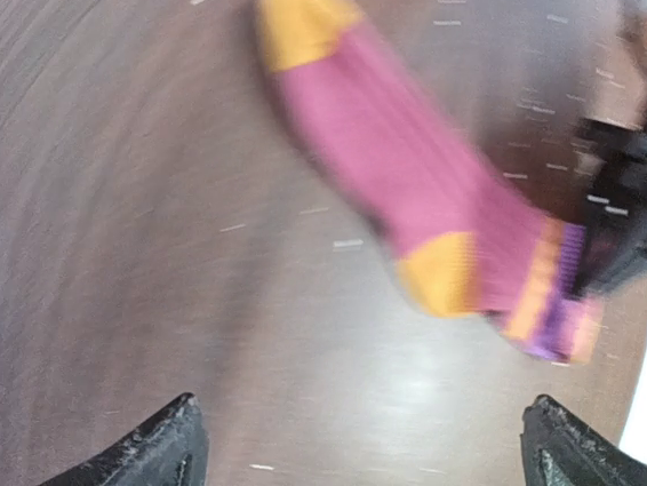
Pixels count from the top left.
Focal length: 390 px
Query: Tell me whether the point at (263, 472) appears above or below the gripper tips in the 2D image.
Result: below
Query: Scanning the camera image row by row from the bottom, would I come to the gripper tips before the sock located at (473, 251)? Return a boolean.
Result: true
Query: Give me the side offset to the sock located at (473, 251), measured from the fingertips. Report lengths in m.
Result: 0.060 m to the right
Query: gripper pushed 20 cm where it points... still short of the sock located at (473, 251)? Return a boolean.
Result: false
